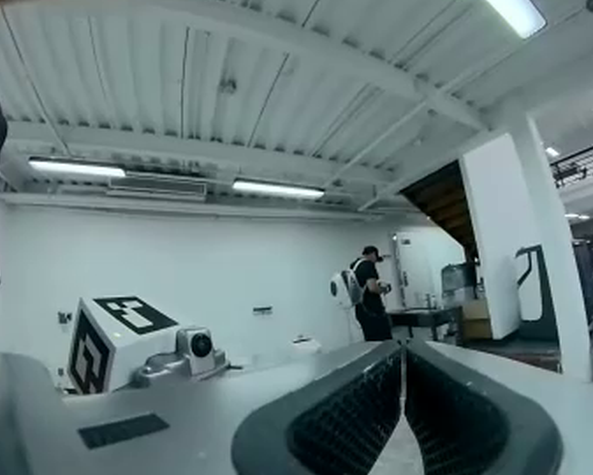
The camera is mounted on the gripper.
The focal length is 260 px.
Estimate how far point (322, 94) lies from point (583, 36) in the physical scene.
Best guess: 2.28 meters.
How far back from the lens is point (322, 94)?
Roughly 2.13 meters.
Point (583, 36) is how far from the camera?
Looks like 0.87 meters.
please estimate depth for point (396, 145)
2.92 meters from the camera.
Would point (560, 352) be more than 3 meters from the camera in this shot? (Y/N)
N
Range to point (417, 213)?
Roughly 4.84 meters.
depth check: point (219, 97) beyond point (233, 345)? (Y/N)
N
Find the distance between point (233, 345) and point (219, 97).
Best guess: 3.25 meters.
